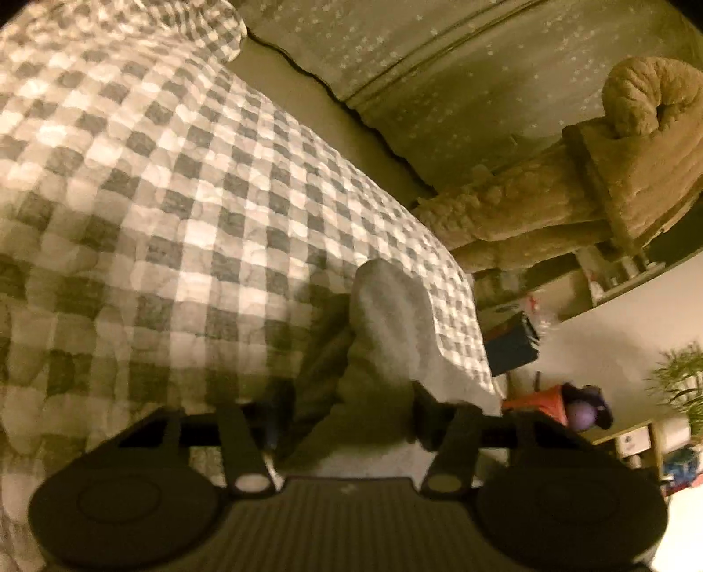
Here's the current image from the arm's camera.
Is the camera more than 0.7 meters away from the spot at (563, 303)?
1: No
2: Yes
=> 2
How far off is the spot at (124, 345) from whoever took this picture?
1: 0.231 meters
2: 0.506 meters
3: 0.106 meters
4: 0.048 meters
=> 3
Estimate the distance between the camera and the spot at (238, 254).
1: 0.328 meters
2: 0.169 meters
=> 2
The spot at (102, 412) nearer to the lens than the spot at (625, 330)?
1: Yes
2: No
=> 1
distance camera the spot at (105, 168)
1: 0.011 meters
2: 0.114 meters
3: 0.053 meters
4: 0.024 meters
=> 2
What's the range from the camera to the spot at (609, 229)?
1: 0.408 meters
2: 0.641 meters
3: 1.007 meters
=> 2
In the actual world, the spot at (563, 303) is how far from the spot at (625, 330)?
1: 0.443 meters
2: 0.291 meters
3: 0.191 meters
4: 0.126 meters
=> 1
